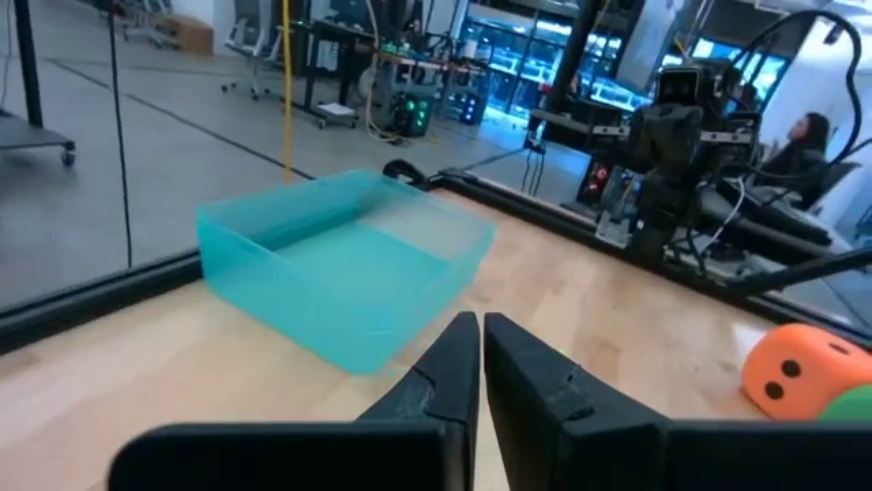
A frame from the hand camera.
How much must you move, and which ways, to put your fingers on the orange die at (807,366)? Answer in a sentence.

Move the gripper 316 mm right, 174 mm down and 234 mm forward.

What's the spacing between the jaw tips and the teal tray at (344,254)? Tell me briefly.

The gap is 373 mm.

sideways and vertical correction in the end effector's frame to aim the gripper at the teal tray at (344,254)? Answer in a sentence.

It's 112 mm left and 108 mm down in the gripper's frame.

